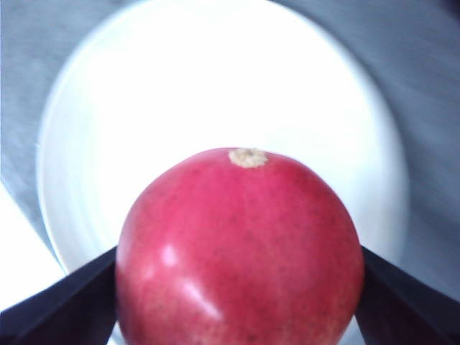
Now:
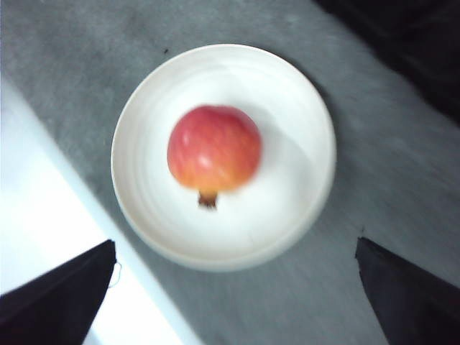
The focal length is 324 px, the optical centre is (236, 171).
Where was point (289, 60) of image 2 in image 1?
[316, 23]
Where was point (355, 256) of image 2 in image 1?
on the gripper
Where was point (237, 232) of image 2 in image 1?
hidden
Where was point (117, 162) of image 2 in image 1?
[49, 184]
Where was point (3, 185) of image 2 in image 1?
out of view
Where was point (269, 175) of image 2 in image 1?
hidden
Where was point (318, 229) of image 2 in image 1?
hidden
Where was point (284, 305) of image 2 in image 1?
out of view
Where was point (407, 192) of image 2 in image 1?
out of view
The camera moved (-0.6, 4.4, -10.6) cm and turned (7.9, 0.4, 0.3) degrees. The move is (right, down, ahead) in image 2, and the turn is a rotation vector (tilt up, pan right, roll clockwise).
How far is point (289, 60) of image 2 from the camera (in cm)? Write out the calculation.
In image 1: (316, 23)
Lens distortion: small
With the camera's turn undone = (316, 23) rotated by (-7.9, -0.4, -0.3) degrees = (309, 74)
Parallax in x = 309 - 289 = 20 px
Pixels from centre = 309 - 236 = 73 px
Depth = (focal length × move right - pixels from centre × move ahead) / parallax = (324 × (-0.6) - 73 × (-10.6)) / 20 = (-194.4 - (-773.8)) / 20 = 579.4 / 20 = 29.0 cm
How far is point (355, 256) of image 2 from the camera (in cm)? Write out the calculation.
In image 1: it moves with the camera, so can't triangulate
Depth ≈ 11.3 cm
